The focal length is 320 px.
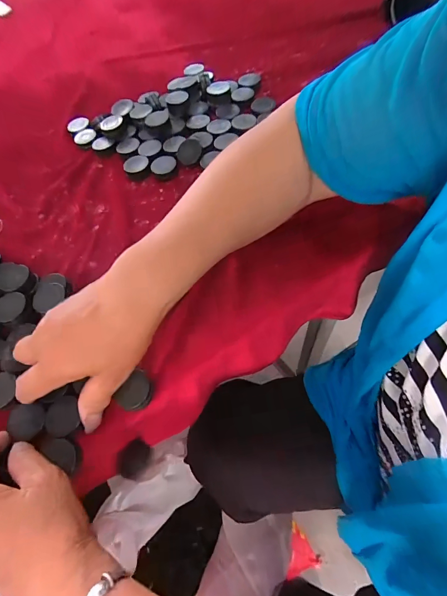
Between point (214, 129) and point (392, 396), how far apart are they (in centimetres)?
37.4

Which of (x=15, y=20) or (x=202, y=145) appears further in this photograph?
(x=15, y=20)

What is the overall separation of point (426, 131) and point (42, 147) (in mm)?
460

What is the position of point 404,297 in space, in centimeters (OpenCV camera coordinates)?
(13.4, 0.0, 24.4)

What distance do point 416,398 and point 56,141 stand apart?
53.4 cm

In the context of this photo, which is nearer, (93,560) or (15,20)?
(93,560)

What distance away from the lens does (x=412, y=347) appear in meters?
0.235

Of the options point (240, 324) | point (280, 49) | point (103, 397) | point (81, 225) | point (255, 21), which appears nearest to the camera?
point (103, 397)

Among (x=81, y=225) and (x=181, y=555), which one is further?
(x=181, y=555)

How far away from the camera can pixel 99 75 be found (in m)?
0.537

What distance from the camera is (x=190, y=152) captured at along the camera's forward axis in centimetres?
41.2

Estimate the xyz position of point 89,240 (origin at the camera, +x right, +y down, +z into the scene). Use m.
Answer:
(-0.158, -0.068, 0.379)

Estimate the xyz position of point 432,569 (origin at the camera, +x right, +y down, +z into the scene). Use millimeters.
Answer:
(149, 193, 231)

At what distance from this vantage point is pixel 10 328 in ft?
1.012

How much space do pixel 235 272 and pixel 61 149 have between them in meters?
0.337

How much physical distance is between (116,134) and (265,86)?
0.743 ft

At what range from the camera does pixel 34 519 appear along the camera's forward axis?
0.188m

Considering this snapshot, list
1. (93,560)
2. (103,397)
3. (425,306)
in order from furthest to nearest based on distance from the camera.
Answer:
(103,397)
(425,306)
(93,560)

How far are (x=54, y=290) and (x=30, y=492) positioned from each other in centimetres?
18.0

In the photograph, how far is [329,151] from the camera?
254 mm

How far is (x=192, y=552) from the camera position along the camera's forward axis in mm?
665

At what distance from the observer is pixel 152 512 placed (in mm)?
549

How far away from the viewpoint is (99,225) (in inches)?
15.21
